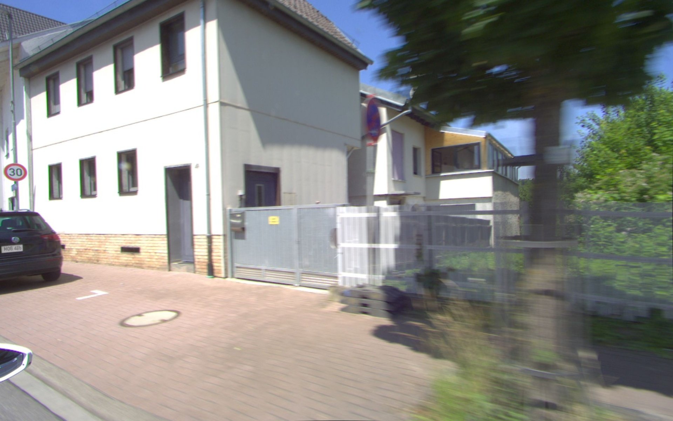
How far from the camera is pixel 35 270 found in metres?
7.24

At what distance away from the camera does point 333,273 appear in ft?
20.4

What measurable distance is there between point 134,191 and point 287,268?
18.7ft

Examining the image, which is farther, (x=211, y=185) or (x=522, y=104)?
(x=211, y=185)

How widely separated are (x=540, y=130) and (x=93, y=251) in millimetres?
12090

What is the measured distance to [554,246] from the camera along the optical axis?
1.93 m

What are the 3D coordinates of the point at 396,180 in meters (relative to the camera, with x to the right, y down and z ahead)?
(2.32, -1.36, 13.30)

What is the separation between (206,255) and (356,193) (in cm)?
696

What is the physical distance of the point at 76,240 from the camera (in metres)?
10.9

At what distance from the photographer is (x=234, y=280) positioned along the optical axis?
760 cm

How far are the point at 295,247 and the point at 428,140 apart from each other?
1116 cm

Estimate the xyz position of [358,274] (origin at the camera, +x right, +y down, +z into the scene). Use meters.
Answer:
(0.36, 0.91, 5.71)

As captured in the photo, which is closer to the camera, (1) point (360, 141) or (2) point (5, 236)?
(2) point (5, 236)

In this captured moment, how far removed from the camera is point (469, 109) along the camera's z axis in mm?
2484

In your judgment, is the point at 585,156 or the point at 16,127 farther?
the point at 16,127

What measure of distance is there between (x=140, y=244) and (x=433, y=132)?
29.3ft

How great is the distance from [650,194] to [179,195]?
1283 centimetres

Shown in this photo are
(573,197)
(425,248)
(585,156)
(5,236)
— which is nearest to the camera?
(585,156)

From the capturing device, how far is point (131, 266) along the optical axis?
9424 millimetres

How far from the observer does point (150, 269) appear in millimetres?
8890

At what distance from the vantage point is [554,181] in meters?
1.93

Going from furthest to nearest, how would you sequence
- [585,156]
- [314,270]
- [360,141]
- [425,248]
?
[360,141] → [314,270] → [425,248] → [585,156]

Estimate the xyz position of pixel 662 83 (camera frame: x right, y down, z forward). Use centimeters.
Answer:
(220, -86, 233)
